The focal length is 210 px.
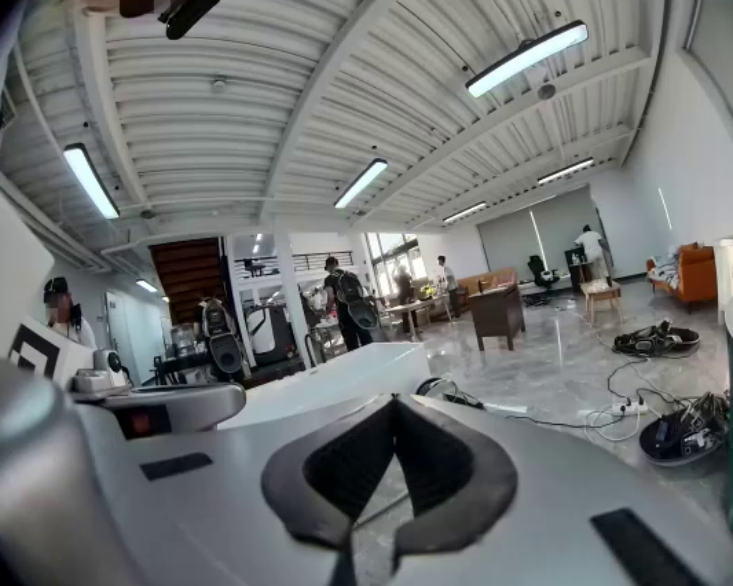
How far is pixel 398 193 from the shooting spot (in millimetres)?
3352

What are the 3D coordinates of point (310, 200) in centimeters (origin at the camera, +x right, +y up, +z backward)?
(-95.5, 152.3, -326.1)

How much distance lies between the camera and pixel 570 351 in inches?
59.05

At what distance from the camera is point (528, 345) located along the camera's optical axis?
204.4 cm

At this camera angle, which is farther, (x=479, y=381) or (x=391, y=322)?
(x=391, y=322)

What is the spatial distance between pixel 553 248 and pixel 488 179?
228.4cm

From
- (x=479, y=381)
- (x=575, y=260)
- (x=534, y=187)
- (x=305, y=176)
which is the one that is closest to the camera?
(x=479, y=381)

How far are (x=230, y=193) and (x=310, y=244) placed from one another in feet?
7.296

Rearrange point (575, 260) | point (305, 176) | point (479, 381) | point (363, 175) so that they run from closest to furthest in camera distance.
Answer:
point (479, 381) < point (363, 175) < point (305, 176) < point (575, 260)

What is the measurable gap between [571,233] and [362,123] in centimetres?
490.5

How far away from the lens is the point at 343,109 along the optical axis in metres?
1.727

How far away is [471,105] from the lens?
1.720 meters

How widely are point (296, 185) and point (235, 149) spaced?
1087 mm

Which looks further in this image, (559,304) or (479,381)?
(559,304)

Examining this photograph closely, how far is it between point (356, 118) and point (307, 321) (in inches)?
132.38

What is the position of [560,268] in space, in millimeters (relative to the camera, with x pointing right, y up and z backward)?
(4554, 576, -3661)

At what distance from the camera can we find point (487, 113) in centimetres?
181.3

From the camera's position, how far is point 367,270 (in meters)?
4.732

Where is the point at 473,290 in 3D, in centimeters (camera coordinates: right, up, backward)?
(265.8, 4.8, -473.4)

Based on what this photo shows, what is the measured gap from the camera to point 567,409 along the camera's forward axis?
34.57 inches

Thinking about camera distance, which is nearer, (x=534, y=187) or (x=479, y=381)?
(x=479, y=381)

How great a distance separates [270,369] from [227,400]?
3629 millimetres

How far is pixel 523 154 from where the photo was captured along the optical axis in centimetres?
271.5
